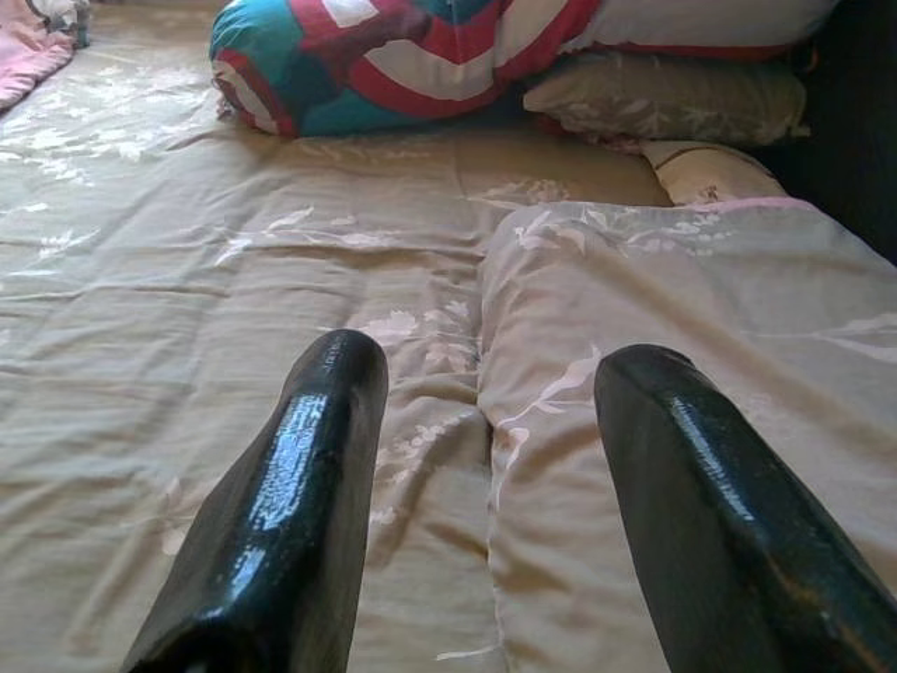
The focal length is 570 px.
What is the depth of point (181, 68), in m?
1.012
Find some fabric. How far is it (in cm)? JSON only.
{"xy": [758, 288], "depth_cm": 47.8}
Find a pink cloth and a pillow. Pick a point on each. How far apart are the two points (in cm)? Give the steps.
Pink cloth: pixel (32, 52), depth: about 95.3 cm
Pillow: pixel (611, 94), depth: about 80.0 cm
Offset in the image plane: about 95.7 cm
Depth offset = 95.3 - 80.0 = 15.3 cm
Distance = sqrt(offset in the image plane^2 + depth offset^2) = sqrt(95.7^2 + 15.3^2) = 96.9 cm
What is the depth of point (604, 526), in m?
0.320
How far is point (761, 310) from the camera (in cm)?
45.8
